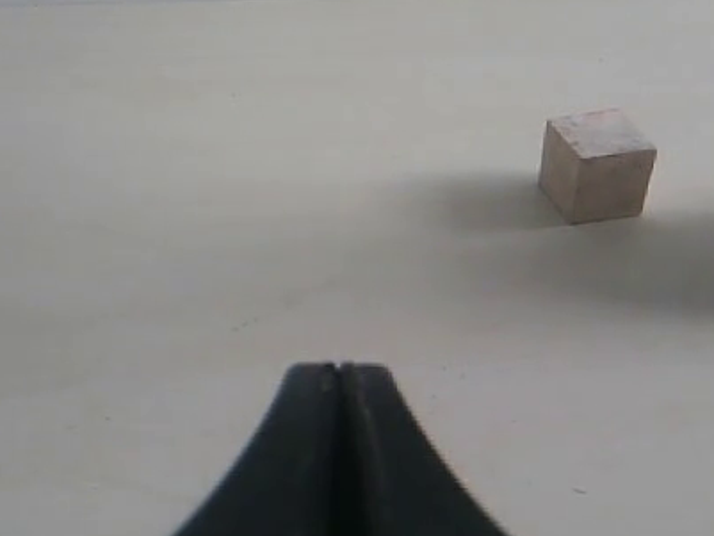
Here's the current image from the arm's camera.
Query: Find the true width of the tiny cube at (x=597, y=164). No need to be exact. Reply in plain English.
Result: The real-world width of the tiny cube at (x=597, y=164) is close to 5 centimetres.
